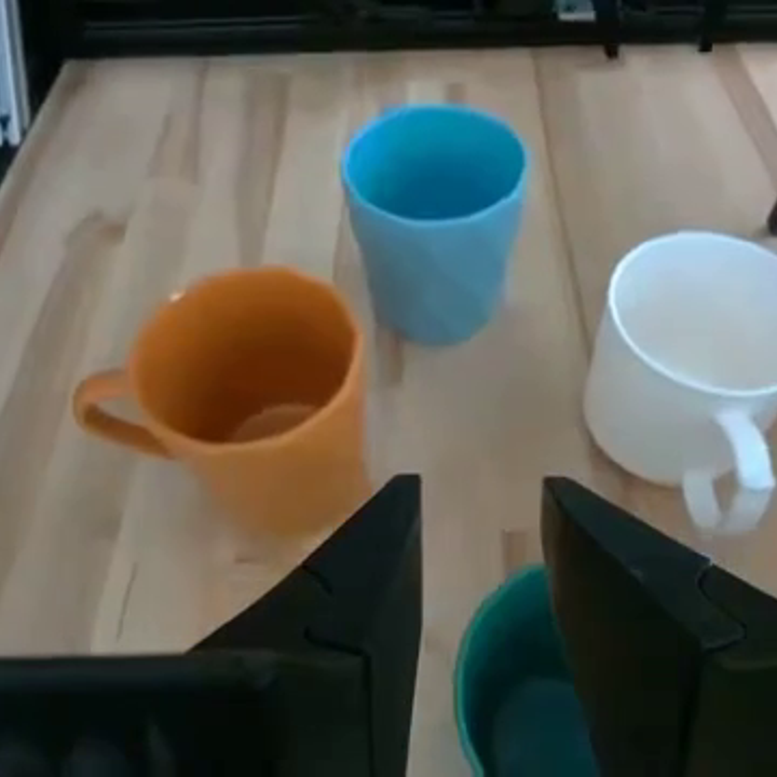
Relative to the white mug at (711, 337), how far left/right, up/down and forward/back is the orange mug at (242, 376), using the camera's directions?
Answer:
left 0.212 m, then down 0.018 m, then back 0.009 m
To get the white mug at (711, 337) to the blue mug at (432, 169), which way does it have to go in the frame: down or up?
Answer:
up
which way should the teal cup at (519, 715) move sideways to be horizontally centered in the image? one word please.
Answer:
left
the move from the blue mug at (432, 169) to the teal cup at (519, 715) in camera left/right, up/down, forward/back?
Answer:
right 0.034 m, then down 0.242 m, then back 0.091 m
